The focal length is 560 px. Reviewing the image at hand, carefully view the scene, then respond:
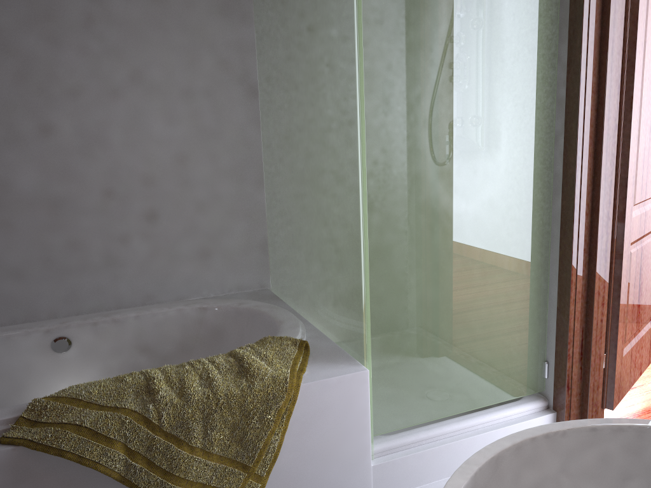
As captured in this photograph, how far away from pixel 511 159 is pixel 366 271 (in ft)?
2.08

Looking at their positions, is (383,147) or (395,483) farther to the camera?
(395,483)

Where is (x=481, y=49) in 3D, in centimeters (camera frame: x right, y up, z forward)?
(48, 60, 175)

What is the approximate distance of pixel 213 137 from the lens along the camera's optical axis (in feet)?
8.03

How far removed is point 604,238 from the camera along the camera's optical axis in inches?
75.1

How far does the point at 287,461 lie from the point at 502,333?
860 millimetres

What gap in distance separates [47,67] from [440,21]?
1491 millimetres

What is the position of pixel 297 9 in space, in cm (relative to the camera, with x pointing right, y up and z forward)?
(-10, 81, 195)

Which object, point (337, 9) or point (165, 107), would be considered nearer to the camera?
point (337, 9)

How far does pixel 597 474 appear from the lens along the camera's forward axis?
22.6 inches

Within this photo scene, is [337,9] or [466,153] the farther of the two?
[466,153]

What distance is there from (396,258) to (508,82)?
0.67m

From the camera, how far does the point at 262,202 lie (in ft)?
8.48

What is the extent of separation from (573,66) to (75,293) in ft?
6.76

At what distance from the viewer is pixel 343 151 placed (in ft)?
5.69

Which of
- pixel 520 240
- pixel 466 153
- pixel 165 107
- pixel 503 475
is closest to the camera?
pixel 503 475

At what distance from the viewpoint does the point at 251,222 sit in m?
2.58

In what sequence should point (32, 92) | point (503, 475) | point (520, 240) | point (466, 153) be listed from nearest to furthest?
1. point (503, 475)
2. point (466, 153)
3. point (520, 240)
4. point (32, 92)

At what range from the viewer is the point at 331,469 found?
172cm

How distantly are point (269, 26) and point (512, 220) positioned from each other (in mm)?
1218

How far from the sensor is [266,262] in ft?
8.65

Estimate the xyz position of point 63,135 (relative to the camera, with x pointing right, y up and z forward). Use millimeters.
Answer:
(-1034, 430, 2224)

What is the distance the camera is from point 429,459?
1.86 m
